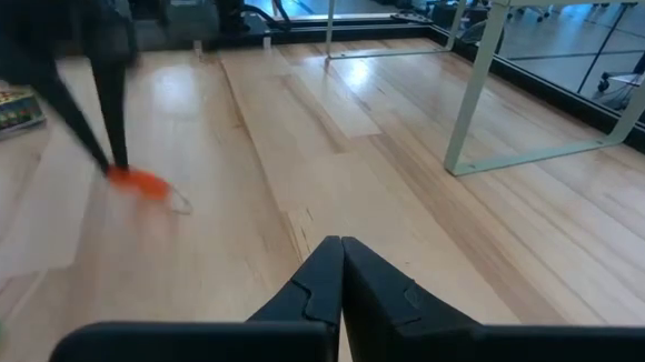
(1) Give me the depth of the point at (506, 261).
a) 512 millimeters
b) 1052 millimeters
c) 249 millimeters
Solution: c)
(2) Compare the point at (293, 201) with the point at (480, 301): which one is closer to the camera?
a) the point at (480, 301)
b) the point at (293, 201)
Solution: a)
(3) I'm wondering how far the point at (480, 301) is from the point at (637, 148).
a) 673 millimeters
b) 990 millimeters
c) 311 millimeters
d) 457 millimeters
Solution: c)
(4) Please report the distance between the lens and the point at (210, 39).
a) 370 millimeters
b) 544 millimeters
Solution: b)
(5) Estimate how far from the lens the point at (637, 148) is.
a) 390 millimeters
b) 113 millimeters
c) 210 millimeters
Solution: a)
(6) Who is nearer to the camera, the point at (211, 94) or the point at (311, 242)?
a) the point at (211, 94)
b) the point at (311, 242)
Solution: b)
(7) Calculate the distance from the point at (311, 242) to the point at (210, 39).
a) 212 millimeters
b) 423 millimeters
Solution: b)
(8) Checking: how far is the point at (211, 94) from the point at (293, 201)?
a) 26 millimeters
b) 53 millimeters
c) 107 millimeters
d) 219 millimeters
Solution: d)
